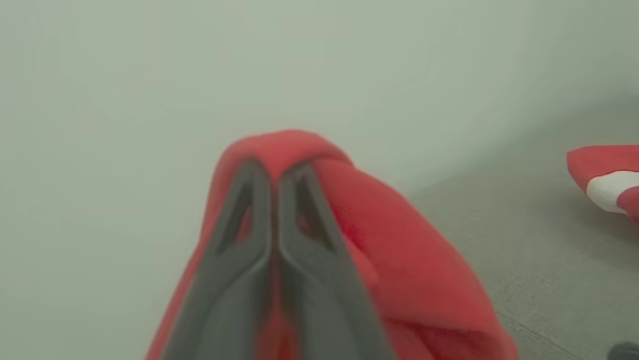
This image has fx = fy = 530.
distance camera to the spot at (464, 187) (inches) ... 27.7
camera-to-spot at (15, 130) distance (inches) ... 18.9
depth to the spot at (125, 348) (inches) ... 25.9
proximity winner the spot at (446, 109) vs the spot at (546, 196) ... spot at (546, 196)
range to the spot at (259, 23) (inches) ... 23.7
